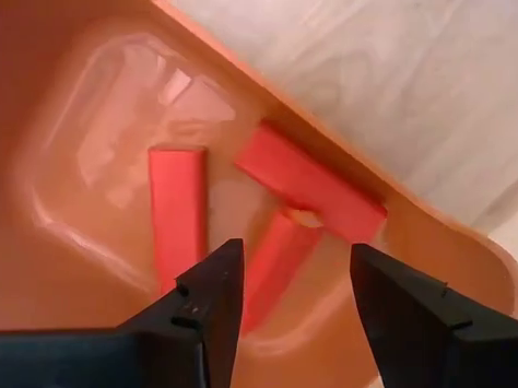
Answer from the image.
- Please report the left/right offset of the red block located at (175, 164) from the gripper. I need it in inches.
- Left: 2.0 in
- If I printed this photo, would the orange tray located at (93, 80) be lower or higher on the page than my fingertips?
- Higher
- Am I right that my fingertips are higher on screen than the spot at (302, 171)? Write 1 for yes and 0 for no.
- 0
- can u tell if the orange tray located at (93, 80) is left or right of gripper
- Left
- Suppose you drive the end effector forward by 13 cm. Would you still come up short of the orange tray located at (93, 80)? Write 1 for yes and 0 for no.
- 0
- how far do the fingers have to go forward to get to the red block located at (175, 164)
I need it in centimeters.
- 5.7 cm
